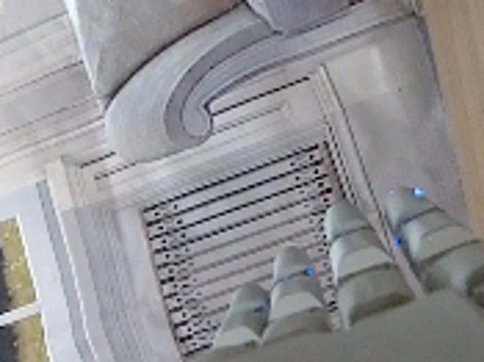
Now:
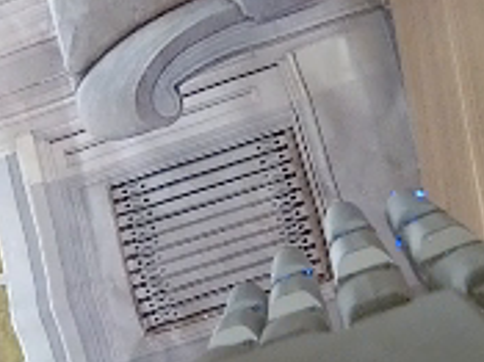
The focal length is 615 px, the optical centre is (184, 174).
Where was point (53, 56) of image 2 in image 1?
[81, 80]
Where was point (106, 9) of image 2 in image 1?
[132, 31]
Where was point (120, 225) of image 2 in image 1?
[153, 248]
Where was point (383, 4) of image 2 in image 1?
[415, 10]
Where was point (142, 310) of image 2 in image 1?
[179, 335]
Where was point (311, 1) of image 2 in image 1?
[340, 12]
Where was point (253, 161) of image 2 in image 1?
[287, 178]
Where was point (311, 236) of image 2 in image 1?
hidden
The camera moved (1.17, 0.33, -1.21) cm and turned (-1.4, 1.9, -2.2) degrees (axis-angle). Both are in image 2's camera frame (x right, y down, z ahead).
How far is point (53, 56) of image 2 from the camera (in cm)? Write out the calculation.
In image 1: (81, 80)
Lens distortion: small, but non-square pixels can throw off triangulation
Depth by eye ≈ 62.0 cm
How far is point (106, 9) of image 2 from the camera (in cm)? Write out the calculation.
In image 1: (132, 31)
Lens distortion: small, but non-square pixels can throw off triangulation
Depth by eye ≈ 61.1 cm
